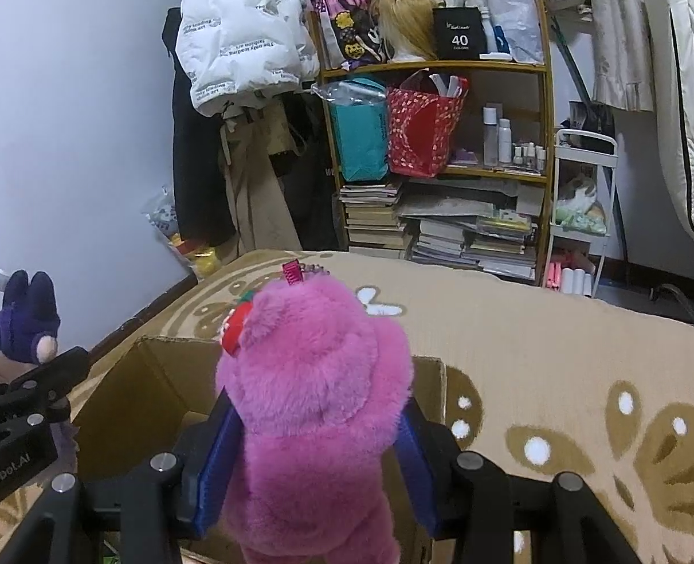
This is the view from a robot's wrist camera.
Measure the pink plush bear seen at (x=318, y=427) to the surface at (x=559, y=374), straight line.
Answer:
32.6 cm
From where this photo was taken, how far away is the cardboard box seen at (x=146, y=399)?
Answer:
26.2 cm
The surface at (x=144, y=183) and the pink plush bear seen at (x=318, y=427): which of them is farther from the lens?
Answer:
The surface at (x=144, y=183)
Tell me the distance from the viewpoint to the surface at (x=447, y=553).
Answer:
19.0 cm
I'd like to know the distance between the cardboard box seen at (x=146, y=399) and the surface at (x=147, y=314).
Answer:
110.5 cm
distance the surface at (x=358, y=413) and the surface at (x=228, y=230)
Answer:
114.9 cm
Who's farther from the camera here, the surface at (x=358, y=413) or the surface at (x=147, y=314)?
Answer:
The surface at (x=147, y=314)
